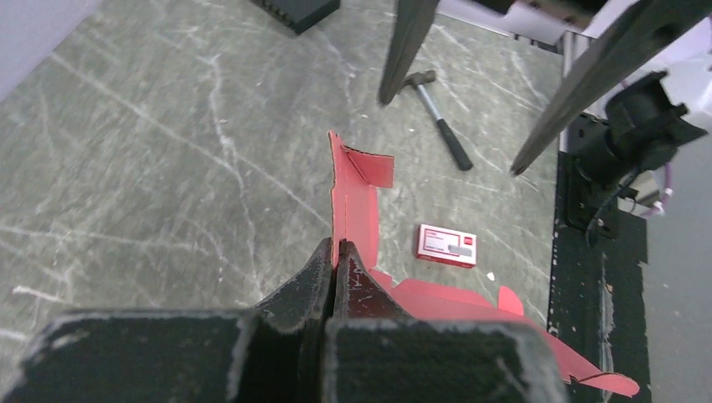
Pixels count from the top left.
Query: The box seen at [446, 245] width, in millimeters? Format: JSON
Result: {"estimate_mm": 41}
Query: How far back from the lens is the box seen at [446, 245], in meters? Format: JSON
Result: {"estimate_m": 0.420}
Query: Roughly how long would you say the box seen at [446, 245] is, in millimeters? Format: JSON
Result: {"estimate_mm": 68}
